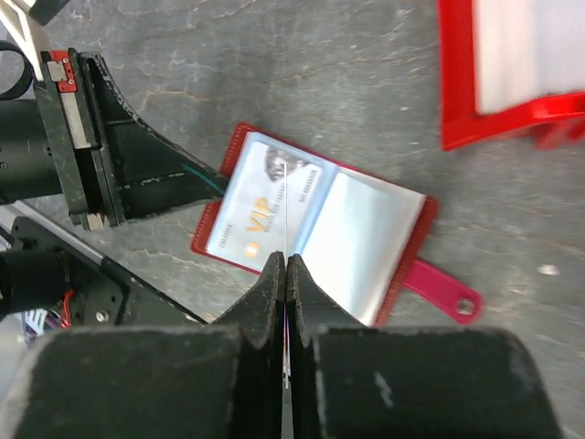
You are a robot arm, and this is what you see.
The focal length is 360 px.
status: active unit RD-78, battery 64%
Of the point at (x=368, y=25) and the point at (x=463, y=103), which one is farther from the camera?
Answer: point at (x=368, y=25)
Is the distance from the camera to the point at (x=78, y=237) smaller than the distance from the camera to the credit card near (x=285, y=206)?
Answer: no
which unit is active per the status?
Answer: RD-78
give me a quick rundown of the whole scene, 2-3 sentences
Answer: A wrist camera looks down at a grey, stone-like surface where a red-edged holder with a VIP card in it lies open. Black gripper fingers are in the foreground, and another black robot gripper reaches in from the left. Part of a red item with a white inside shows at the top right.
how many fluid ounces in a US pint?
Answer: 16 fluid ounces
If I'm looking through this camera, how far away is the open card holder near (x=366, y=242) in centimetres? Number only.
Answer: 24.7
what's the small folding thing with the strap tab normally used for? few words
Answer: Holding cards
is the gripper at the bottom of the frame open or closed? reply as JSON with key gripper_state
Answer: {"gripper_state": "closed"}
